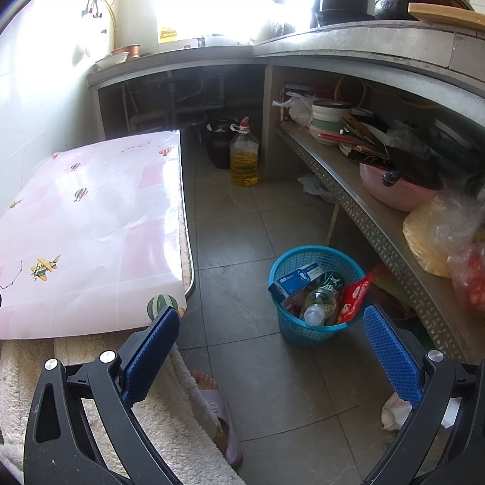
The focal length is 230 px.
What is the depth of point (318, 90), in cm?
91.8
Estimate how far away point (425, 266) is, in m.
0.377
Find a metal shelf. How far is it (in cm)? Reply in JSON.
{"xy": [375, 220], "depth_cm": 48.0}
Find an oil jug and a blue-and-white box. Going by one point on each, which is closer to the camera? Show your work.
Oil jug: pixel (244, 156), depth ~ 112.3 cm
Blue-and-white box: pixel (296, 279), depth ~ 52.0 cm
Compare the depths: 52.0 < 112.3
Closer to the camera: blue-and-white box
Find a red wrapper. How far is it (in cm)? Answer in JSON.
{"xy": [354, 299], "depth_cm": 51.7}
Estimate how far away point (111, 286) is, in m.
0.192
